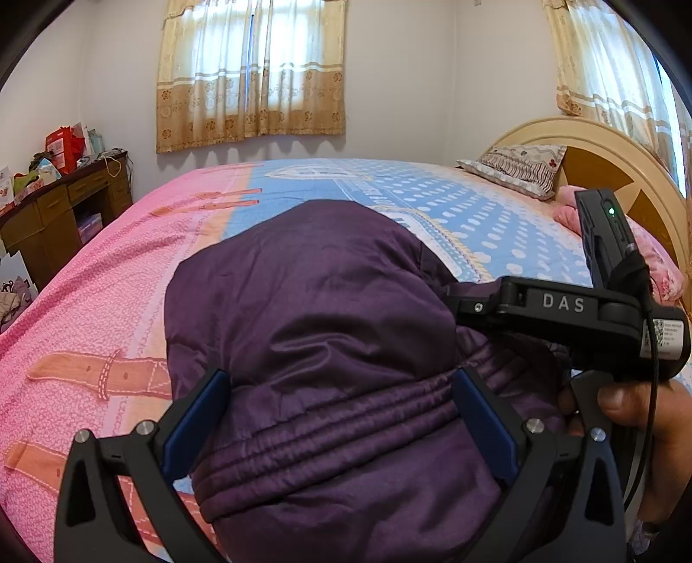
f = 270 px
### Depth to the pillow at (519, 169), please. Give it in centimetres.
109.2 cm

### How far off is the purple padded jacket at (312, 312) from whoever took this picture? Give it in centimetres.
11.2 cm

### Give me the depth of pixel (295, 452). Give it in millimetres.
82 mm

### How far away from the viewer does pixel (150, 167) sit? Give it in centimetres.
160.0 cm

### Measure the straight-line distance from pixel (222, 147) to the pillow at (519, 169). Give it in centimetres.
206.0 cm

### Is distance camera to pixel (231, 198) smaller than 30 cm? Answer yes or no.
no

